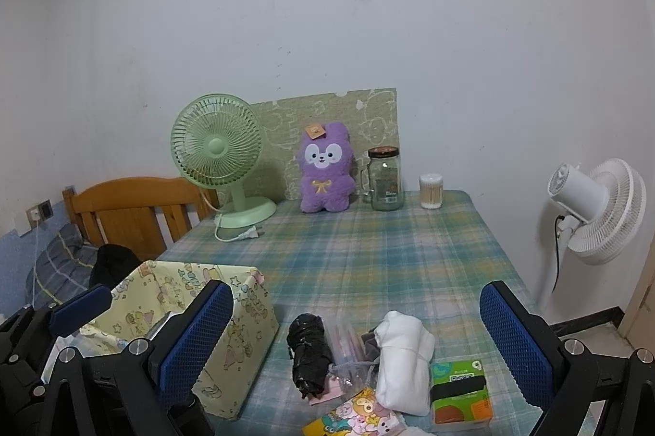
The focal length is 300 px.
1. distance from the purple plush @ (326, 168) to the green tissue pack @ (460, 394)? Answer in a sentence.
The distance from the purple plush @ (326, 168) to the green tissue pack @ (460, 394) is 22.5 inches.
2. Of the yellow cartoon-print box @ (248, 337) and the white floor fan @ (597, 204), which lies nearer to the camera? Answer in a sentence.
In the comparison between the yellow cartoon-print box @ (248, 337) and the white floor fan @ (597, 204), the closer to the camera is the yellow cartoon-print box.
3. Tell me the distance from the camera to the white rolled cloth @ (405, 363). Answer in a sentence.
Along the camera's viewing axis, the white rolled cloth @ (405, 363) is 8.5 inches out.
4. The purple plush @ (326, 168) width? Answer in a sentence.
The breadth of the purple plush @ (326, 168) is about 5.1 inches.
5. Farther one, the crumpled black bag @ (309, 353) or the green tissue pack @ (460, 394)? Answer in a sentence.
Of the crumpled black bag @ (309, 353) and the green tissue pack @ (460, 394), the more remote from the camera is the crumpled black bag.
